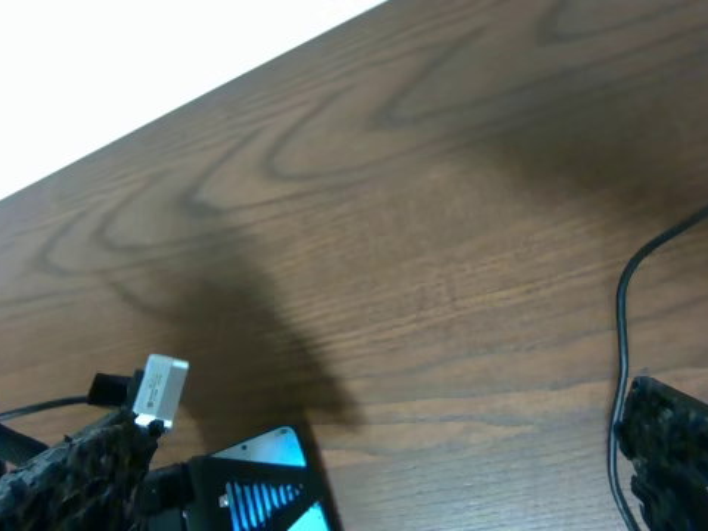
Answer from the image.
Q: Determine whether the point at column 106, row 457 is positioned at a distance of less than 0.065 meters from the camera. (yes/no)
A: no
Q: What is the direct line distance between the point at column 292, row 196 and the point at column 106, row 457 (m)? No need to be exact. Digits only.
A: 0.33
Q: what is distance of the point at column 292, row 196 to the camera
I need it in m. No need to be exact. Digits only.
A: 0.40
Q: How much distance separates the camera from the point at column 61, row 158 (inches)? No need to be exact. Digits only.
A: 20
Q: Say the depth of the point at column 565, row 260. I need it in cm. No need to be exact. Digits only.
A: 30
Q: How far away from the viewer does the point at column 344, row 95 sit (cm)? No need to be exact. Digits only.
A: 40
